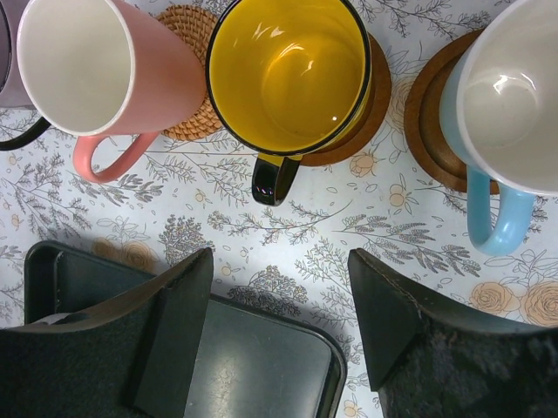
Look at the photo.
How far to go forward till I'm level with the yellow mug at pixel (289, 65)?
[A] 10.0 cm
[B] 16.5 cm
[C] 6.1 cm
[B] 16.5 cm

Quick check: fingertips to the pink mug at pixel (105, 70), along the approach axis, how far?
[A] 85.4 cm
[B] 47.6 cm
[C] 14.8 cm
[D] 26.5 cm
[C] 14.8 cm

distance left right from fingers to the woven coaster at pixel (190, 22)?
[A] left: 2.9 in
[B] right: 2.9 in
[A] left: 2.9 in

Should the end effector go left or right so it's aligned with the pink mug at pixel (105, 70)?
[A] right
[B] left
[B] left

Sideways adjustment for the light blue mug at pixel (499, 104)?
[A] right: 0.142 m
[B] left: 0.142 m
[A] right: 0.142 m

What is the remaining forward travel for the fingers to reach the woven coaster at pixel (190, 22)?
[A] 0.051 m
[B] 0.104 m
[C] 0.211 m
[C] 0.211 m

